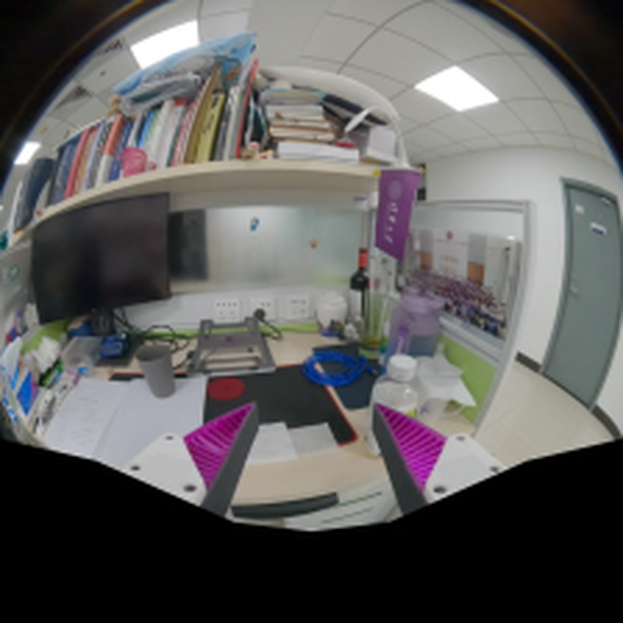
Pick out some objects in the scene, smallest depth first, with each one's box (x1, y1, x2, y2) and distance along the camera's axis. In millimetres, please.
clear plastic bottle: [364, 356, 417, 456]; 292 mm
white paper sheet: [95, 378, 206, 470]; 358 mm
white paper sheet: [248, 423, 298, 464]; 365 mm
white paper sheet: [289, 423, 337, 456]; 386 mm
book: [195, 92, 225, 161]; 406 mm
purple pennant flag: [375, 170, 420, 261]; 448 mm
gray cup: [136, 345, 175, 398]; 453 mm
black desk mat: [111, 364, 356, 445]; 497 mm
black desk mat: [314, 342, 378, 409]; 503 mm
red round coaster: [209, 378, 245, 400]; 507 mm
blue cable coil: [303, 350, 378, 387]; 612 mm
dark wine bottle: [348, 248, 370, 320]; 758 mm

